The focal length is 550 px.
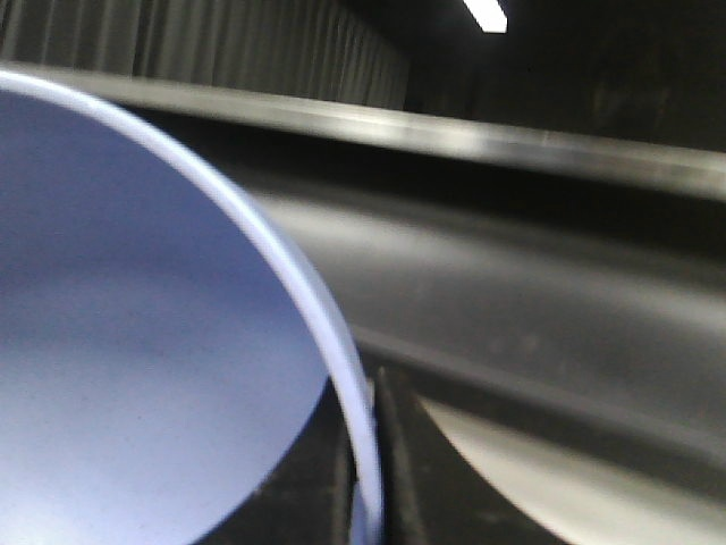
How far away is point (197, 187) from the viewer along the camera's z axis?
0.395 feet

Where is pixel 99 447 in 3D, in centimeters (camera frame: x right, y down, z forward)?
(-7.2, 5.0, 15.1)

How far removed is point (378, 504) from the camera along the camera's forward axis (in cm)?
8.4

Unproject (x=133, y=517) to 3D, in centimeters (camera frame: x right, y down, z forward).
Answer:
(-6.2, 6.8, 14.8)

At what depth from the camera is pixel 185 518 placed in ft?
0.479

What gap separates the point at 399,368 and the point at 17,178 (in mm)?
218

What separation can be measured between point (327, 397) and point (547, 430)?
21.3 cm

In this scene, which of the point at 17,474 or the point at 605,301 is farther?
the point at 605,301

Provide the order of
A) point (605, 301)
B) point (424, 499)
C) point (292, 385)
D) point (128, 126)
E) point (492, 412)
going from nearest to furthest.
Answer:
point (424, 499), point (128, 126), point (292, 385), point (492, 412), point (605, 301)

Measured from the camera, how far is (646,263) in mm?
316

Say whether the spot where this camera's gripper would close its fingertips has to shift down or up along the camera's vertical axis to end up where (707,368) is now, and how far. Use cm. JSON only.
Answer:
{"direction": "down", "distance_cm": 2.2}

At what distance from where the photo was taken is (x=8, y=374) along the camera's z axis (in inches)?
5.94

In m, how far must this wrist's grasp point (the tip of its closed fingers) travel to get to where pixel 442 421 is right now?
0.265

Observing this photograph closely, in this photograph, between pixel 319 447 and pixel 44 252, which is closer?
pixel 319 447

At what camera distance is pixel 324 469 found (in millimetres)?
78

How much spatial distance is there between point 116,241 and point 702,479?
0.263m

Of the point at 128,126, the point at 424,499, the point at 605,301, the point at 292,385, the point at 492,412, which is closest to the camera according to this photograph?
the point at 424,499

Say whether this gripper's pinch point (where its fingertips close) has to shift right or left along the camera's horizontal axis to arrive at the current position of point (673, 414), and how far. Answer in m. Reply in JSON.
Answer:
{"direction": "right", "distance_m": 0.146}

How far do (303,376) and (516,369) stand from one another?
0.614 feet

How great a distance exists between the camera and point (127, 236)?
140 mm

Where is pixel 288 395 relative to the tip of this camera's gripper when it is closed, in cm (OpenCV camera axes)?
(-2.0, 0.2, 2.1)

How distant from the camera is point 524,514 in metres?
0.066

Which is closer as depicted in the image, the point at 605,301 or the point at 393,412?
the point at 393,412

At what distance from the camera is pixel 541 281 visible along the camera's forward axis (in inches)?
12.77

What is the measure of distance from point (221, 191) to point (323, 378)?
2.38 inches

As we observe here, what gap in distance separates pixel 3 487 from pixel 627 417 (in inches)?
10.01

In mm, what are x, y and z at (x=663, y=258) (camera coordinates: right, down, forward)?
(166, -1, 314)
